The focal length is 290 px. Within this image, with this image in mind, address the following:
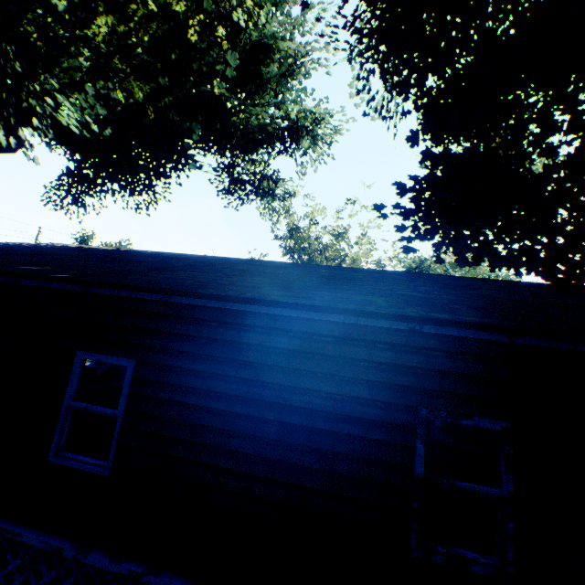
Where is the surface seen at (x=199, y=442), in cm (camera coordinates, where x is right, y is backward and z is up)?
(-125, -395, -203)

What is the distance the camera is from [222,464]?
384 centimetres

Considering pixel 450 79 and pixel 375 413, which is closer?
pixel 375 413

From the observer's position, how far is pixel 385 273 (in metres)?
7.75

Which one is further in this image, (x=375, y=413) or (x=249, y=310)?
(x=375, y=413)

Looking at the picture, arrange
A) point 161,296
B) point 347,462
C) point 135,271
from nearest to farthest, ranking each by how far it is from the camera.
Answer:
point 161,296, point 347,462, point 135,271

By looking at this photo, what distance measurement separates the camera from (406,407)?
142 inches

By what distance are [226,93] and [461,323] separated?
72.0 ft

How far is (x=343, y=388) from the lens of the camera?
378 centimetres

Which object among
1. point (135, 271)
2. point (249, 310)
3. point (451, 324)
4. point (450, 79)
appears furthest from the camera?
point (450, 79)

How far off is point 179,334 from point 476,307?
3882mm

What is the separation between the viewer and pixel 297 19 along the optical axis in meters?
20.9

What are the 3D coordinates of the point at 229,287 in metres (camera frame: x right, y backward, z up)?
(-0.73, -3.39, 0.06)

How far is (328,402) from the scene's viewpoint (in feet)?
12.4

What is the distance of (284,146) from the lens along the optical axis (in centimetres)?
2559

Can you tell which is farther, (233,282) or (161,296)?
(233,282)

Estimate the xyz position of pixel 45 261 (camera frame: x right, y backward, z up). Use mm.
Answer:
(-3972, -4699, 492)

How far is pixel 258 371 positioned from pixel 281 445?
0.98 metres

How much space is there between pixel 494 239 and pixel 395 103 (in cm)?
849

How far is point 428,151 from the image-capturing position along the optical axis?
7.68 metres

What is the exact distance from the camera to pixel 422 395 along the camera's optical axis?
11.8 feet

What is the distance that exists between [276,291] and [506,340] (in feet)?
7.31

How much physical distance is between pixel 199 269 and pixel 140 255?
370 centimetres
